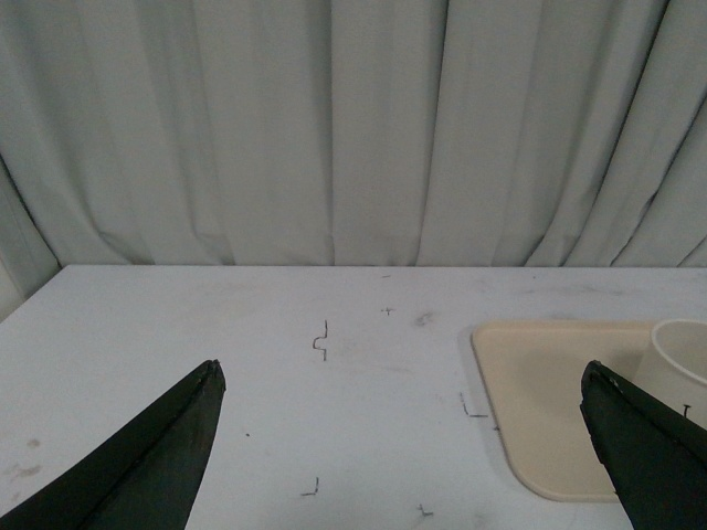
**Question:** Looking at this photo, what's the depth of the point at (115, 52)?
**Answer:** I'd say 45 centimetres.

**Question:** Which is at a greater distance from the camera, the point at (362, 131) or the point at (415, 420)?
**Answer:** It's the point at (362, 131).

**Question:** Say the depth of the point at (284, 412).
**Answer:** Approximately 41 centimetres.

**Question:** Range to the point at (293, 310)?
**Answer:** The point at (293, 310) sits about 55 centimetres away.

**Question:** Need the camera-distance difference: the point at (336, 151) minus the point at (644, 361).
**Answer:** Just about 14 centimetres.

**Question:** Could you work out the distance between the point at (284, 412) and the point at (293, 310)?
**Answer:** About 16 centimetres apart.

**Question:** Could you tell me how far apart the point at (336, 151) and the point at (644, 361) really are?
**Answer:** approx 37 centimetres

